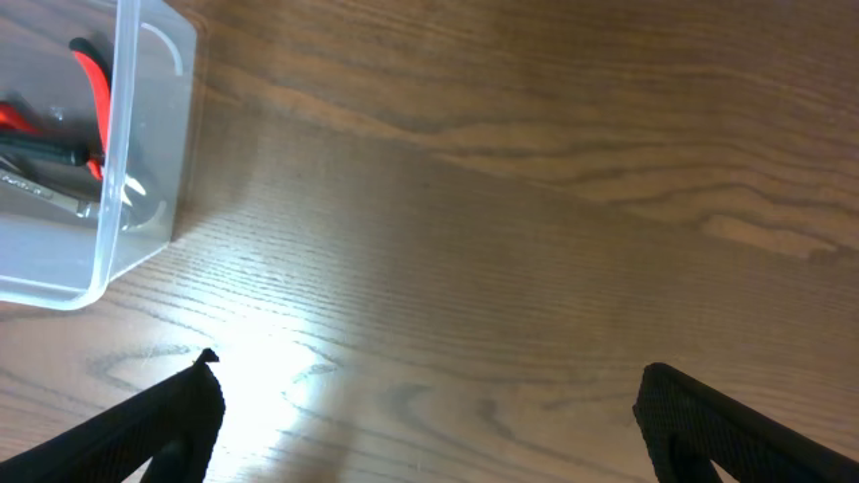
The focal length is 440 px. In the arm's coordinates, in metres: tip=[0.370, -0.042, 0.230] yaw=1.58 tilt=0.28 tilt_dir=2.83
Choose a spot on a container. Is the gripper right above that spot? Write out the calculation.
Container: pixel (67, 252)
Where the gripper would land: (399, 233)
Error right in the picture ≈ -0.244 m
Error up in the picture ≈ -0.012 m
Picture right, in the arm's axes = (cos(yaw), sin(yaw)) = (cos(1.58), sin(1.58)) = (-0.009, 1.000)
Picture up, in the arm's axes = (-sin(yaw), cos(yaw)) = (-1.000, -0.009)
Move = error right · picture right + error up · picture up = -0.244 · (-0.009, 1.000) + (-0.012) · (-1.000, -0.009) = (0.014, -0.244) m
Goal = tip + move = (0.370, -0.042) + (0.014, -0.244) = (0.384, -0.286) m
Length of the move = √(0.014² + (-0.244)²) = 0.244 m
Lined up (within 0.02 m)? 0.244 ≥ 0.02, so no
